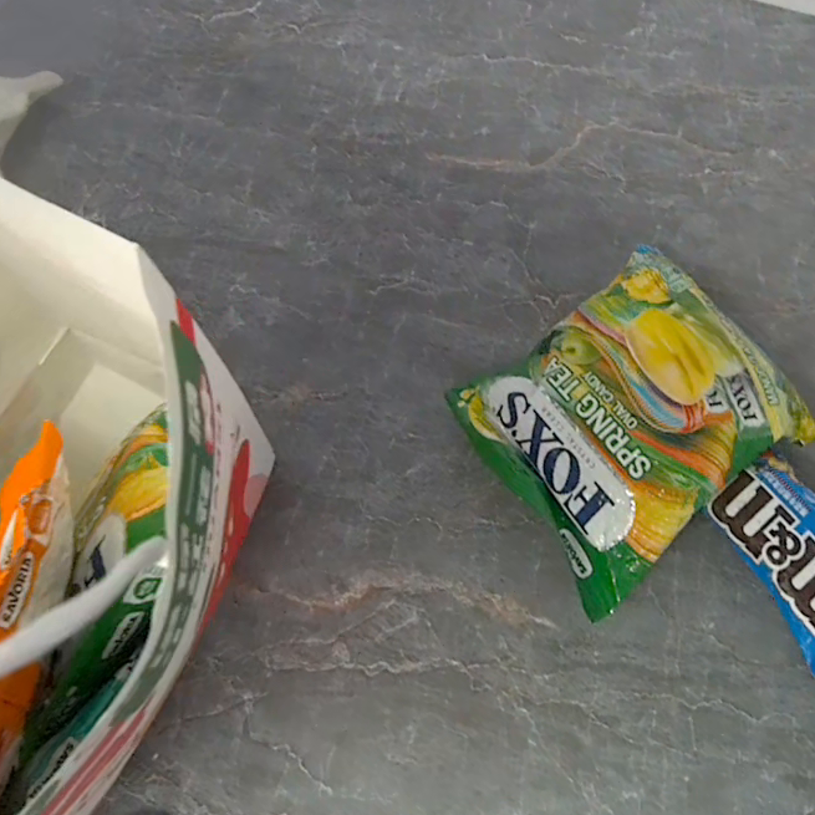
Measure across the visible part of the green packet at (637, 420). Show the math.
True size: about 12.9 cm
Opposite edges: (529, 503), (748, 337)
Apparent size = sqrt((748 - 529)^2 + (503 - 337)^2) = 275 px
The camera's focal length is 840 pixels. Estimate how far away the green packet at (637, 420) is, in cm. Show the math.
Depth = focal length * true size / apparent size = 840 * 12.9 / 275 = 39.4 cm
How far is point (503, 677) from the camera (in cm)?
38.8
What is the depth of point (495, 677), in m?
0.388
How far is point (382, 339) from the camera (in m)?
0.477
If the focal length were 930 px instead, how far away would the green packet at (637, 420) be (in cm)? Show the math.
Depth = focal length * true size / apparent size = 930 * 12.9 / 275 = 43.6 cm
